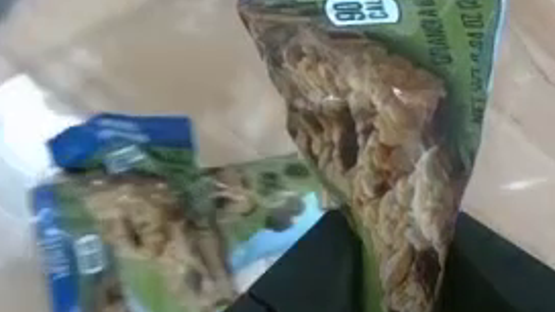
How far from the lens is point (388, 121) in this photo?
0.09 meters

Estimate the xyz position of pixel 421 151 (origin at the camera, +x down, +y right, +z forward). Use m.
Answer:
(-0.001, 0.020, 0.092)

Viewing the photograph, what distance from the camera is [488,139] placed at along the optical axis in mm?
275

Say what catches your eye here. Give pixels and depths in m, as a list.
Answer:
- blue oatmeal raisin granola bar (388, 109): 0.094 m

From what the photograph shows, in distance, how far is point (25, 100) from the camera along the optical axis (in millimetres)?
214

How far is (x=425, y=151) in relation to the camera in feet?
0.30

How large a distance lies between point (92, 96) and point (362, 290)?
15.4cm

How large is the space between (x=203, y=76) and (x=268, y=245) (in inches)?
2.76

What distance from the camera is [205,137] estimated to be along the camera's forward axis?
0.23 m

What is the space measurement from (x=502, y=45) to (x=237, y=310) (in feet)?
0.82

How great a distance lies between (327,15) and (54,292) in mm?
128

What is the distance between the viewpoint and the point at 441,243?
0.296 ft

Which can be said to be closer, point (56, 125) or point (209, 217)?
point (209, 217)

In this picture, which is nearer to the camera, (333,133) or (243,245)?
(333,133)

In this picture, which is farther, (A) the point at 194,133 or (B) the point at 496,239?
(A) the point at 194,133

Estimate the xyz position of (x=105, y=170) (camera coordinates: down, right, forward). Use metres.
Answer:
(0.004, -0.046, 0.184)

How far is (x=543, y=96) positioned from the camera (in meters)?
0.29

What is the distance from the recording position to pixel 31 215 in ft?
0.68
